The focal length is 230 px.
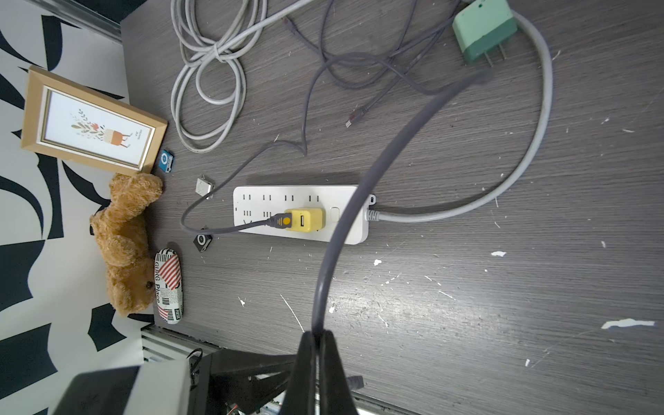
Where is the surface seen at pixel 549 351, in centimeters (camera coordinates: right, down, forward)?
(24.3, 14.0, 24.5)

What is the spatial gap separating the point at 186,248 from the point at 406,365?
1.554ft

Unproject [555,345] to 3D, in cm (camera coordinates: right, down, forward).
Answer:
(24.7, 13.2, 24.2)

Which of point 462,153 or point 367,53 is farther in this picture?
point 367,53

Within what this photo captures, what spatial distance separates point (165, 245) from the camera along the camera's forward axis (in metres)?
0.552

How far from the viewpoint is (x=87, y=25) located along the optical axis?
54.2cm

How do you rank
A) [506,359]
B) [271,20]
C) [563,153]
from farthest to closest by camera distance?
[271,20], [506,359], [563,153]

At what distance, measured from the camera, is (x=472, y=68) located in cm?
25.5

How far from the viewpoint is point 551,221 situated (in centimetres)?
23.5

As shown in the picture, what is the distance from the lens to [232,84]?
0.412m

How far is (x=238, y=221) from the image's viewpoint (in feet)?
1.298

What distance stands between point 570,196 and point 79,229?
856mm

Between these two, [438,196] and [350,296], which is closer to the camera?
[438,196]

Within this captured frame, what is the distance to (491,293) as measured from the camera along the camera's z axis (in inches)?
10.40

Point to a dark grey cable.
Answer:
[325,273]

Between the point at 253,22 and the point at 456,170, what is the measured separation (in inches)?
14.75

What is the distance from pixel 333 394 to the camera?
63 millimetres

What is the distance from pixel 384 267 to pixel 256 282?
240 mm
